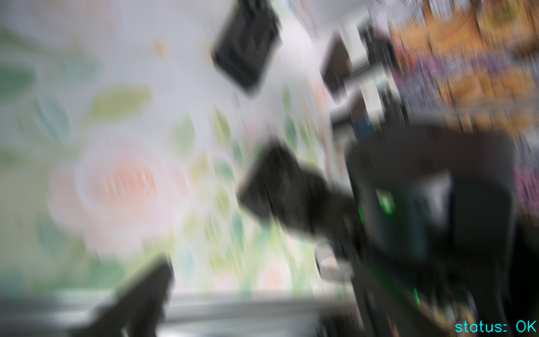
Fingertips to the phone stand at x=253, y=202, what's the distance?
18.3 cm

